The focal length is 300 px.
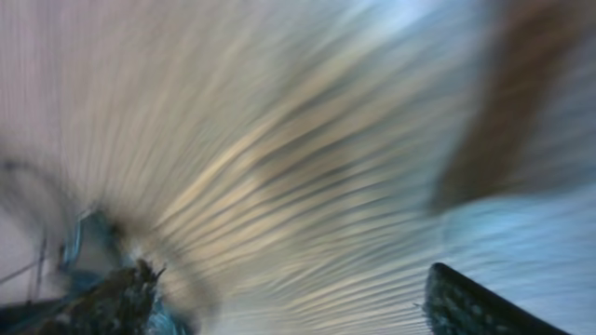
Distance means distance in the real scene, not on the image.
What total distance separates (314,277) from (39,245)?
0.424 m

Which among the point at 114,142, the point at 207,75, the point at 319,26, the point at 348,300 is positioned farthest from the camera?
the point at 114,142

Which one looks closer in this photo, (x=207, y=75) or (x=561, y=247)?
(x=561, y=247)

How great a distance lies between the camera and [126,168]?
0.616 ft

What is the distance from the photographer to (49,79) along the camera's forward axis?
0.577 feet

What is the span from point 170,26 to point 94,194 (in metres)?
0.172

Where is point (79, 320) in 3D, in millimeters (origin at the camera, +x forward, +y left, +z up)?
(60, 44, -31)

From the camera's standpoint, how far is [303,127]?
0.112 metres

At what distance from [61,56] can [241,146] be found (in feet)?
0.381

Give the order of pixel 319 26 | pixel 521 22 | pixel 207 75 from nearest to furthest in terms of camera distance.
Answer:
pixel 521 22 → pixel 319 26 → pixel 207 75

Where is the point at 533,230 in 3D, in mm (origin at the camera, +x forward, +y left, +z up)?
(92, -73, -20)

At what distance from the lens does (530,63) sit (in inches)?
2.86

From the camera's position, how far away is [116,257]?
26.3 cm

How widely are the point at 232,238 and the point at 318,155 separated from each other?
0.282 ft

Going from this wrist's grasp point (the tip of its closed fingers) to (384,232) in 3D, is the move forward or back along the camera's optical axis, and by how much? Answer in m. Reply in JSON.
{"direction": "forward", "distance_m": 0.025}

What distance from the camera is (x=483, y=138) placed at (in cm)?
8.6

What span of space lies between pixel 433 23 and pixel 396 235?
76 millimetres

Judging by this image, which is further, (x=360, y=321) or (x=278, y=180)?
(x=360, y=321)

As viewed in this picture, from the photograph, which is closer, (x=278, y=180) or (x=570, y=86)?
(x=570, y=86)

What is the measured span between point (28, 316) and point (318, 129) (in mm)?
298

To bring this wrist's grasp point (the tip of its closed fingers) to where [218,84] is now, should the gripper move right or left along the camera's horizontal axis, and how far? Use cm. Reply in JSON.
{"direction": "left", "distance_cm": 3.0}

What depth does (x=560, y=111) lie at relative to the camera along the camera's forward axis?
7.5 centimetres

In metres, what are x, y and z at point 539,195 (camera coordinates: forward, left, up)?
(0.087, -0.071, -0.009)

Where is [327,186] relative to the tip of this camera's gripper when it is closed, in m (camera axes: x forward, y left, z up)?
(0.026, -0.013, 0.027)

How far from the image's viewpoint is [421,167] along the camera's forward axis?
0.099 m

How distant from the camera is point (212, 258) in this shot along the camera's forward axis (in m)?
0.195

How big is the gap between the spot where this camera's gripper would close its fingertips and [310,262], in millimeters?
58
